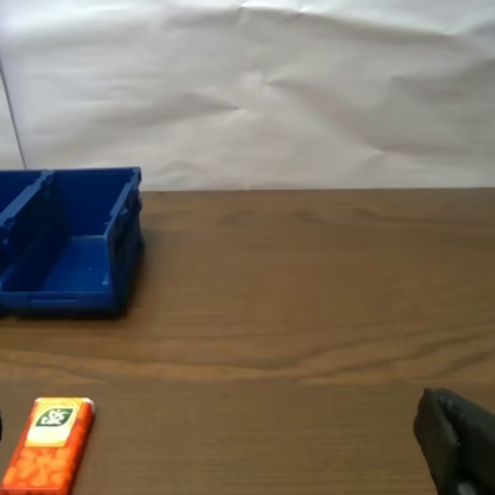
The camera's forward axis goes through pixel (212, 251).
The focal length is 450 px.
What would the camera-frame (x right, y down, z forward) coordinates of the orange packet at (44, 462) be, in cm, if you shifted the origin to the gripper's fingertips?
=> (-9.6, 9.0, 15.6)
